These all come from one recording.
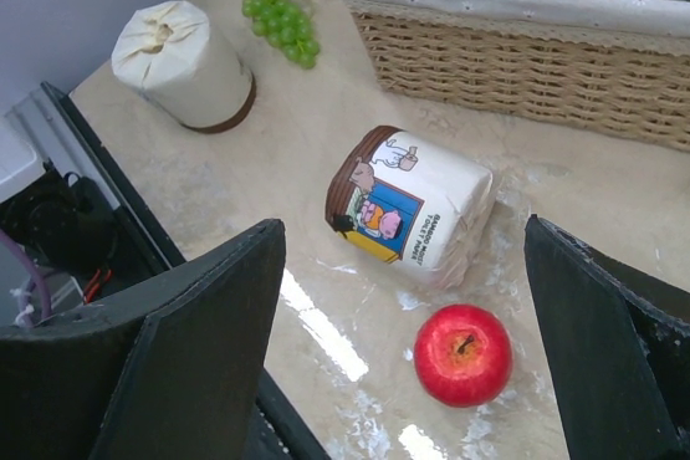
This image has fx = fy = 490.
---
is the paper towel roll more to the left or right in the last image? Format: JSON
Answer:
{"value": "left"}
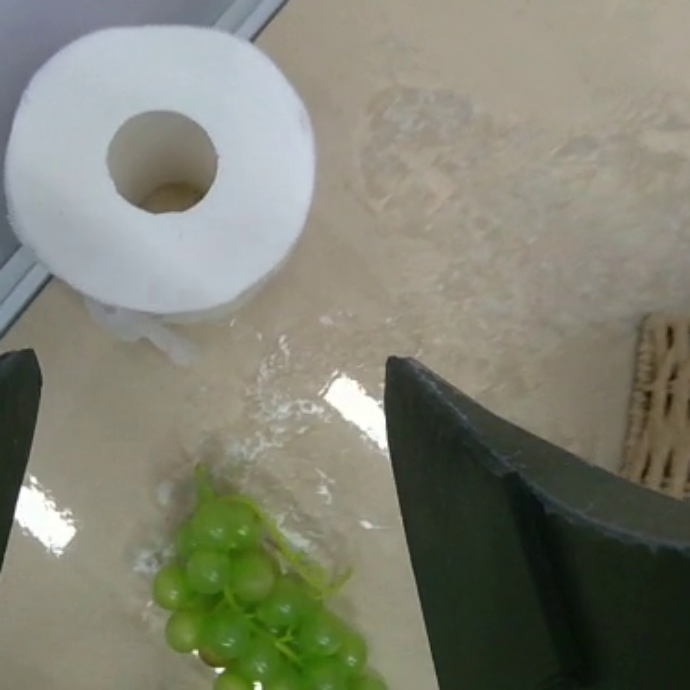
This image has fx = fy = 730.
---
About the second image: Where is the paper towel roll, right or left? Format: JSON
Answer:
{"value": "left"}
